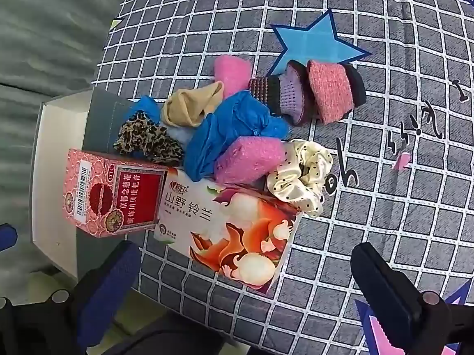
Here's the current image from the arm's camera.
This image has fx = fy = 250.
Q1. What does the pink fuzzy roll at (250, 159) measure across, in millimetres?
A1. 66 mm

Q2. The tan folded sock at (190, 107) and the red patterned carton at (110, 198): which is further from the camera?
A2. the tan folded sock

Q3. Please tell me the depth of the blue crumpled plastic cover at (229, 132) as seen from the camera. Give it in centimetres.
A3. 24.1 cm

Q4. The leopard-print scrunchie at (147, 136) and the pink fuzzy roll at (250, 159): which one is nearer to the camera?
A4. the pink fuzzy roll

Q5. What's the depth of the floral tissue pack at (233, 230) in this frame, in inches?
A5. 9.5 in

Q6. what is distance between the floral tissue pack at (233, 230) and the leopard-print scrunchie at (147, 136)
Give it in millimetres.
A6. 142 mm

